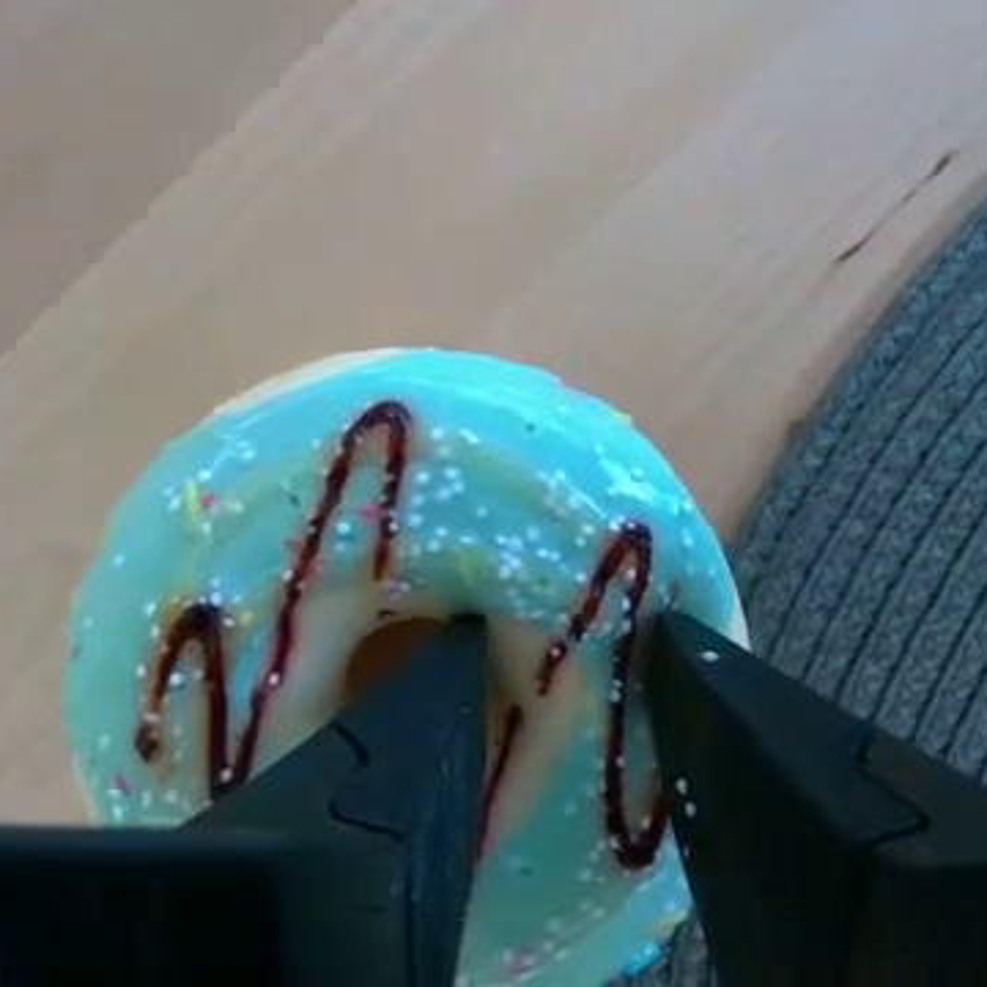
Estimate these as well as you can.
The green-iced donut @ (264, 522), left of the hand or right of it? left
